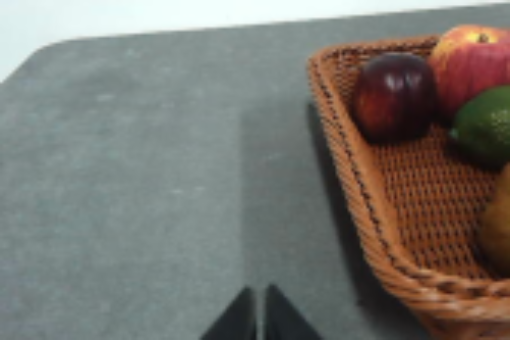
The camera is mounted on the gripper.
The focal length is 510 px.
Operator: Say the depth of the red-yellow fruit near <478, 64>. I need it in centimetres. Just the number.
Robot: 35.7
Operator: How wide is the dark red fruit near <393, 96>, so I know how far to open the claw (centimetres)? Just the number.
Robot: 6.2
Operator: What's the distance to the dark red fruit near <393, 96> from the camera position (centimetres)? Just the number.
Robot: 35.4
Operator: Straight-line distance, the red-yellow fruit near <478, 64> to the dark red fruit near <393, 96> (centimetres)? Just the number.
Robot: 6.3
